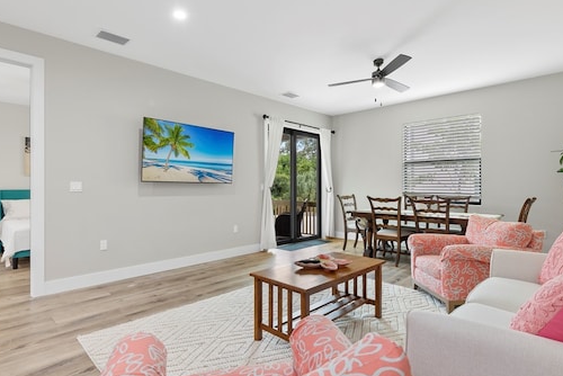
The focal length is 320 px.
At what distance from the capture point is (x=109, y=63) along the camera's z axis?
142 inches

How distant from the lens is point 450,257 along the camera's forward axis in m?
2.71

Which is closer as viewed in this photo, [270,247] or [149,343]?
[149,343]

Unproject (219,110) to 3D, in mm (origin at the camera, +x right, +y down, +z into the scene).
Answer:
(-934, -1140, 4744)

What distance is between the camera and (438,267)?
113 inches

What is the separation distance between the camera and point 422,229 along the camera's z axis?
4.49 meters

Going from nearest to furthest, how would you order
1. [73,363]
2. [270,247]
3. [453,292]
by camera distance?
[73,363] < [453,292] < [270,247]

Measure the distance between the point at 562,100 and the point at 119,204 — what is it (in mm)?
5881

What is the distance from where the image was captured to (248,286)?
3473mm

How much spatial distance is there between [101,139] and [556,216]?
593 centimetres

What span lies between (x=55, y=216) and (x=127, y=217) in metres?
0.74

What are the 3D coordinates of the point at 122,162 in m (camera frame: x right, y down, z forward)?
(-1.88, -0.30, 3.73)

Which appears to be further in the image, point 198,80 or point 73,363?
point 198,80

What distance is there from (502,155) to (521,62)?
4.61ft

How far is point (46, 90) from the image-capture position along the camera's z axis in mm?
3141

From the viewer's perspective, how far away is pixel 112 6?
270 centimetres

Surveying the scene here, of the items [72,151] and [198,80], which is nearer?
[72,151]

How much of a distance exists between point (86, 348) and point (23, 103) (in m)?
5.38

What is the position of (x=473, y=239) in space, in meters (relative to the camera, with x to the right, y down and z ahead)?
(1.88, 0.50, 3.22)

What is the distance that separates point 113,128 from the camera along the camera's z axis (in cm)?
364

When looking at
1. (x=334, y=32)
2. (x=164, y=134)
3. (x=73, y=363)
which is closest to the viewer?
(x=73, y=363)

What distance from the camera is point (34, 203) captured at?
3.07 meters

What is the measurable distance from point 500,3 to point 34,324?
15.2ft
